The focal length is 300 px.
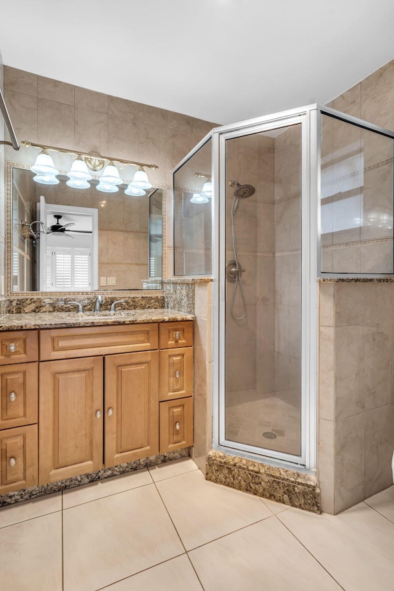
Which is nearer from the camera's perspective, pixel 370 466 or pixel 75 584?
pixel 75 584

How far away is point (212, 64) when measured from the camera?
1972 mm

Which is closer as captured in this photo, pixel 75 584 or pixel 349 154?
pixel 75 584

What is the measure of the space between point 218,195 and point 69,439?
1576 mm

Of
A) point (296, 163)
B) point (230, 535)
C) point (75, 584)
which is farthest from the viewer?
point (296, 163)

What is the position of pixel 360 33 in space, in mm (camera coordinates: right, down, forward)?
(909, -1460, 1722)

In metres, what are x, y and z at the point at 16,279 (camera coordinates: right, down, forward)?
(-1.19, -0.11, 2.01)

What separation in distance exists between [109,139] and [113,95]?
12.7 inches

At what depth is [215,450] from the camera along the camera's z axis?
5.71ft

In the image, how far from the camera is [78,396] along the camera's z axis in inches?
64.7

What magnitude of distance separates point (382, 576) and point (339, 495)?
337 mm

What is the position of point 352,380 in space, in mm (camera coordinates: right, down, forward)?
(775, 424, 1516)

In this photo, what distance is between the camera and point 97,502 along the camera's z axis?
156 centimetres

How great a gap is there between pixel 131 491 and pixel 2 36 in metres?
2.66

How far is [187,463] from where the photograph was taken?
190cm

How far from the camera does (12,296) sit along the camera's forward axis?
6.56 ft

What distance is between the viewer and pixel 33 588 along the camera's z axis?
1.11 metres

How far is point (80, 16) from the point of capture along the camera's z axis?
1.64 m

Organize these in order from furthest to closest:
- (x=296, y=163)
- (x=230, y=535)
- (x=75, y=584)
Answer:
(x=296, y=163) → (x=230, y=535) → (x=75, y=584)

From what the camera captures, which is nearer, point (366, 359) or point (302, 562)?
point (302, 562)

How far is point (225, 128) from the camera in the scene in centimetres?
172

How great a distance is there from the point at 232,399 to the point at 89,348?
33.8 inches

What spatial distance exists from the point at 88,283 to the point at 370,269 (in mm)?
1839
